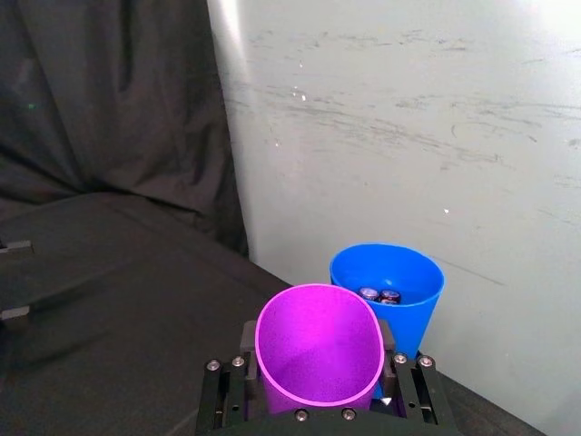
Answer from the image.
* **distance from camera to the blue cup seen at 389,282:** 0.236 metres
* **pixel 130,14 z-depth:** 0.627 metres
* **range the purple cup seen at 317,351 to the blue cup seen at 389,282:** 0.086 metres
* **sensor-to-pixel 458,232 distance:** 0.566 metres
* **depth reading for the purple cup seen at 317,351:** 0.172 metres
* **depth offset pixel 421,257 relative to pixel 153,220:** -0.428 metres
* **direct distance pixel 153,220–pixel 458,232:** 0.521 metres
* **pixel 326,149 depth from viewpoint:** 0.712 metres
